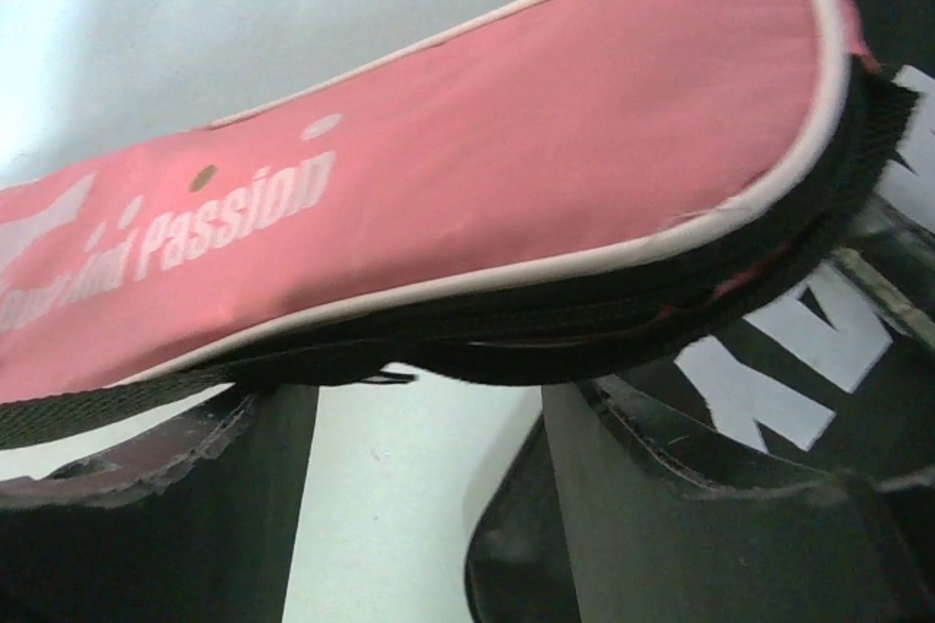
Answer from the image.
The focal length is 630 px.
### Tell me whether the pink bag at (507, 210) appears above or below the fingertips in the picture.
above

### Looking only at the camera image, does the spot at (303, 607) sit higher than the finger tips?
no

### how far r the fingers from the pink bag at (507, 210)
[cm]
6.5 centimetres

